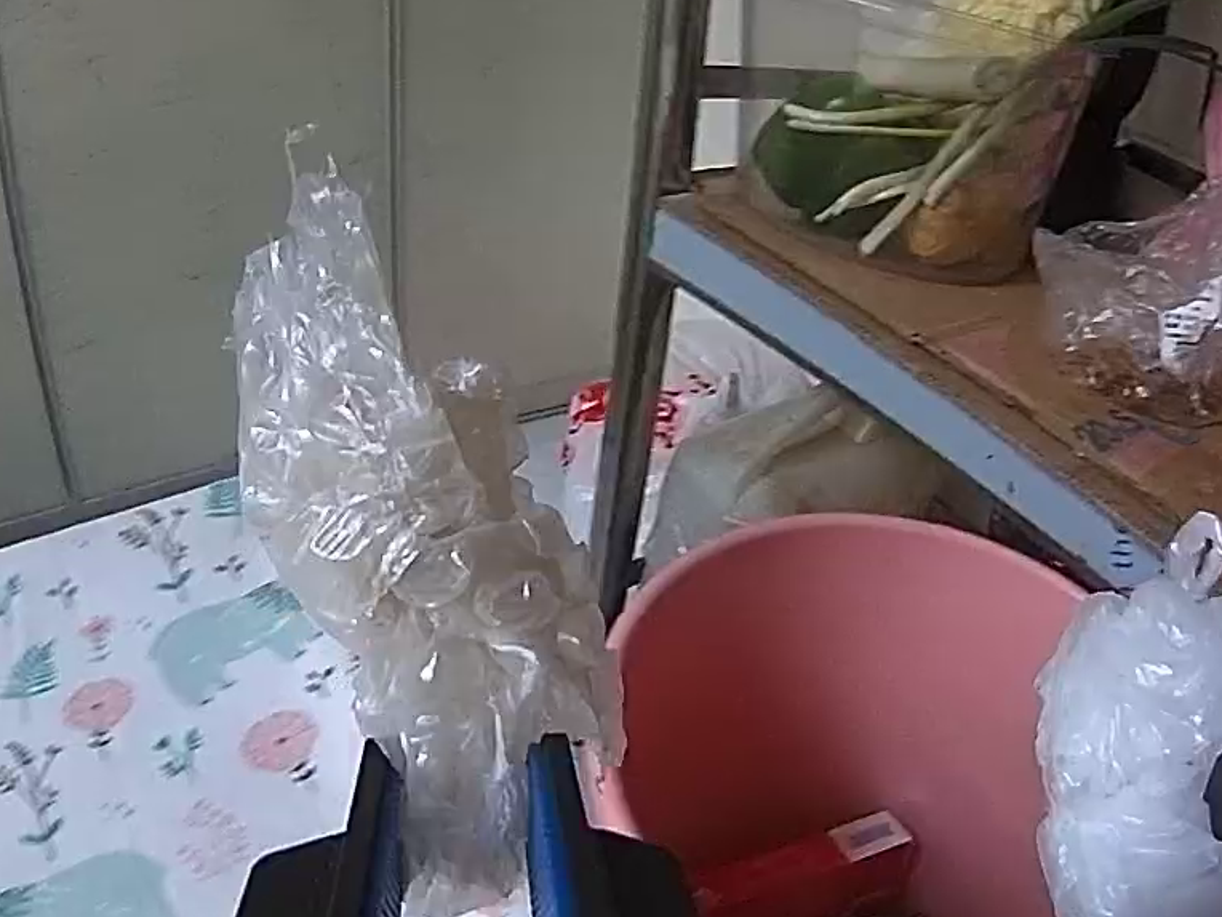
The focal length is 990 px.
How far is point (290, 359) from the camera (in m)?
0.141
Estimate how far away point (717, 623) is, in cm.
34.5
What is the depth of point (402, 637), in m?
0.125
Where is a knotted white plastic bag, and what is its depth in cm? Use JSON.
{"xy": [392, 514], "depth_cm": 12.9}
